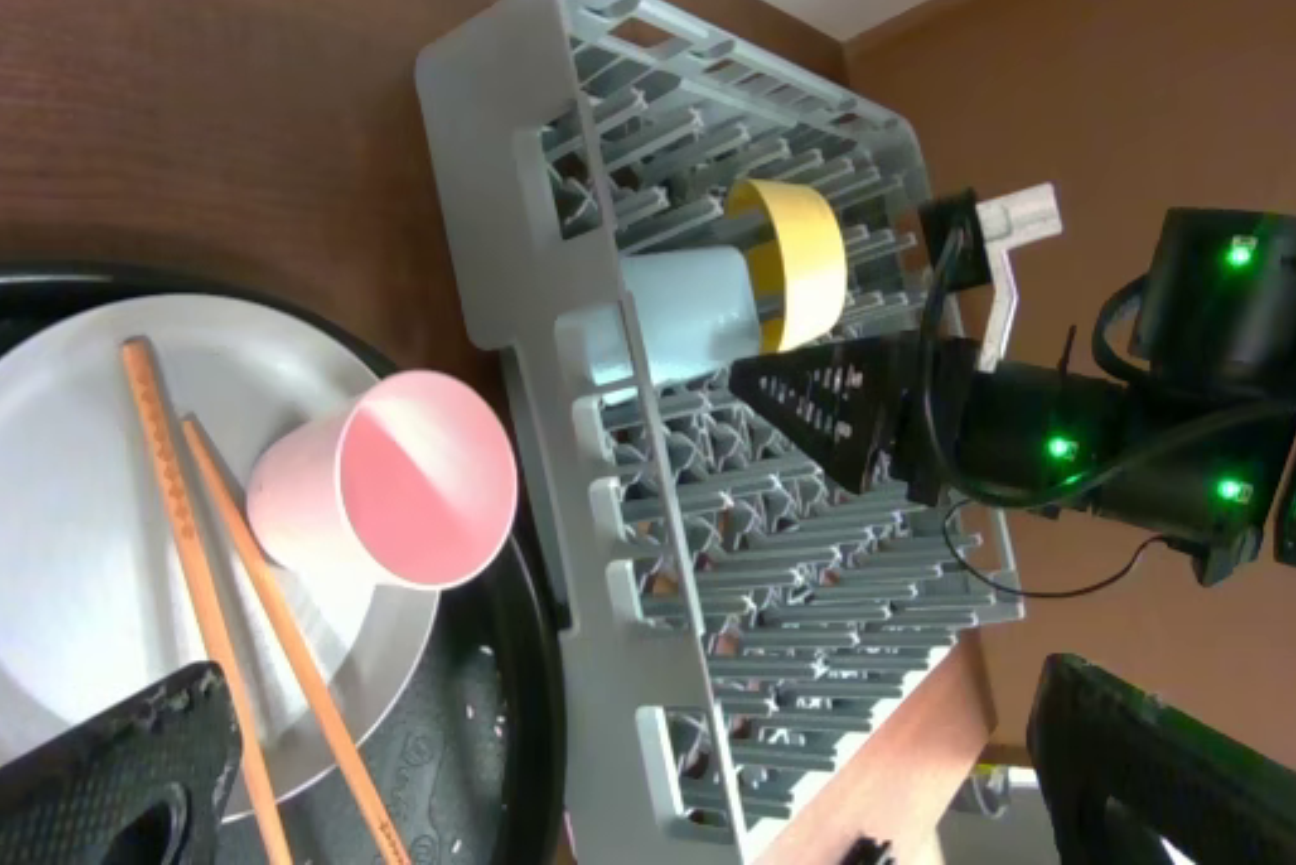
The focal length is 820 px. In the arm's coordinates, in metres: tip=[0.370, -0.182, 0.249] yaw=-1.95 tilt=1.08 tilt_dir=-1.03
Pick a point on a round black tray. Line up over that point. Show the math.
Round black tray: pixel (467, 742)
Going straight down, the gripper lands at: (28, 684)
Gap right in the picture ≈ 0.179 m
Gap up in the picture ≈ -0.022 m
Picture right, in the arm's axes = (cos(yaw), sin(yaw)) = (cos(-1.95), sin(-1.95)) = (-0.370, -0.929)
Picture up, in the arm's axes = (-sin(yaw), cos(yaw)) = (0.929, -0.370)
Move = gap right × picture right + gap up × picture up = 0.179 × (-0.370, -0.929) + (-0.022) × (0.929, -0.370) = (-0.087, -0.158) m
Target = tip + move = (0.370, -0.182) + (-0.087, -0.158) = (0.283, -0.340) m
Length of the move = √((-0.087)² + (-0.158)²) = 0.180 m
Lined up already (within 0.02 m)? 0.180 ≥ 0.02, so no
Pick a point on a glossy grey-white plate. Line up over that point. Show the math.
Glossy grey-white plate: pixel (36, 578)
Going straight down, the gripper lands at: (28, 684)
Gap right in the picture ≈ -0.004 m
Gap up in the picture ≈ 0.033 m
Picture right, in the arm's axes = (cos(yaw), sin(yaw)) = (cos(-1.95), sin(-1.95)) = (-0.370, -0.929)
Picture up, in the arm's axes = (-sin(yaw), cos(yaw)) = (0.929, -0.370)
Move = gap right × picture right + gap up × picture up = -0.004 × (-0.370, -0.929) + 0.033 × (0.929, -0.370) = (0.032, -0.008) m
Target = tip + move = (0.370, -0.182) + (0.032, -0.008) = (0.402, -0.190) m
Length of the move = √(0.032² + (-0.008)²) = 0.033 m
Lined up already (within 0.02 m)? 0.033 ≥ 0.02, so no
